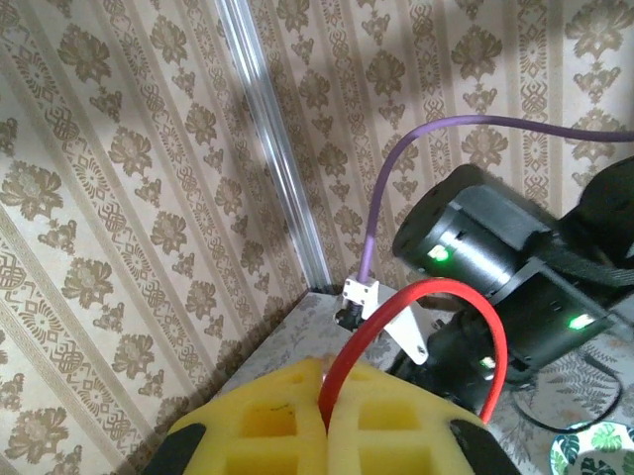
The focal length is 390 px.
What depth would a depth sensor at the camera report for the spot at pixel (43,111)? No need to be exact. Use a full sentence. The spot at pixel (43,111) lies at roughly 47 cm from the camera.
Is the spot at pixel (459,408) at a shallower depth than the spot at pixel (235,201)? yep
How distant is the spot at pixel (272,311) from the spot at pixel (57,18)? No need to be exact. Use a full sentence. In the real scene, the spot at pixel (57,18) and the spot at pixel (272,311) are separated by 60 cm, point to point.
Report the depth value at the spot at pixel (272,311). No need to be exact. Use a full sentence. The distance from the camera to the spot at pixel (272,311) is 83 cm.
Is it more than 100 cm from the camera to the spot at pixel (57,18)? nope
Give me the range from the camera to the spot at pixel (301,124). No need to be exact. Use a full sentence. The range from the camera to the spot at pixel (301,124) is 75 cm.
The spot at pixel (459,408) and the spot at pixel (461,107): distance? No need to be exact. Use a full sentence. In the real scene, the spot at pixel (459,408) and the spot at pixel (461,107) are separated by 59 cm, point to point.
